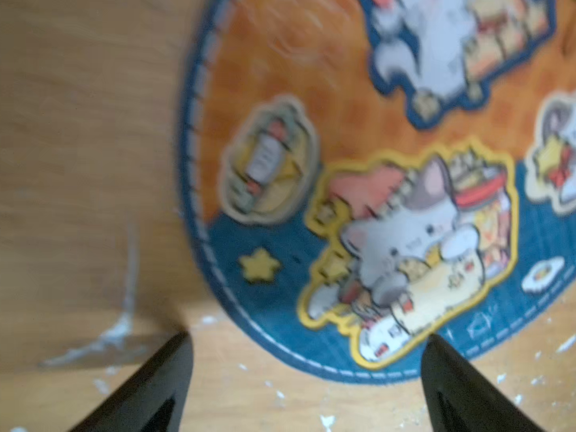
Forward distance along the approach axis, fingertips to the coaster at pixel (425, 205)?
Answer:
Approximately 2.2 cm
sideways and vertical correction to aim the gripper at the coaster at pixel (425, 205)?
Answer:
Right 4.7 cm and up 4.2 cm
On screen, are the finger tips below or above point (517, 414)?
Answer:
Above
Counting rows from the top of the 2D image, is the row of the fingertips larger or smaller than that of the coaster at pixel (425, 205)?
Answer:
Larger
